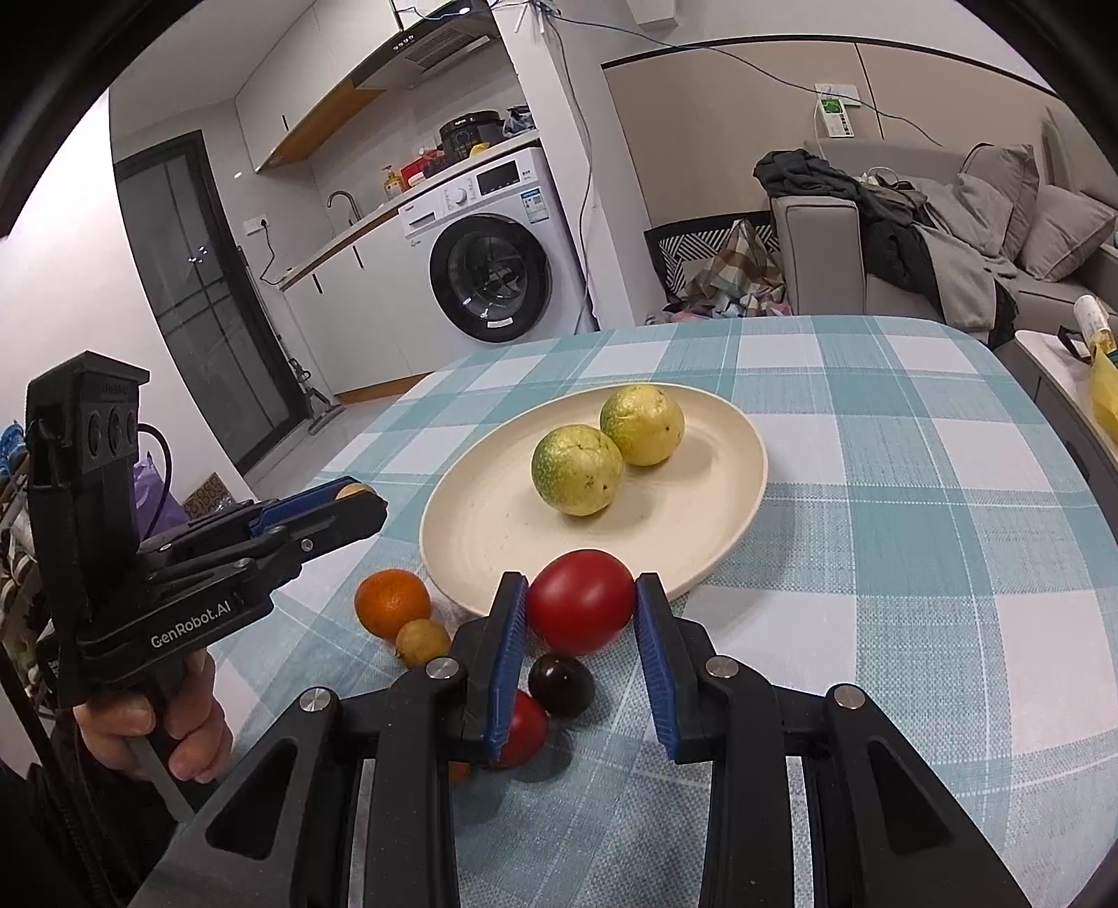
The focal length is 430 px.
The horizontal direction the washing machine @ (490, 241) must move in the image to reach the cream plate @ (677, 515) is right.
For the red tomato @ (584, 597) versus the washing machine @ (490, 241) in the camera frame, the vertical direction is down.
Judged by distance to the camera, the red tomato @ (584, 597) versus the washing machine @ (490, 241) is closer.
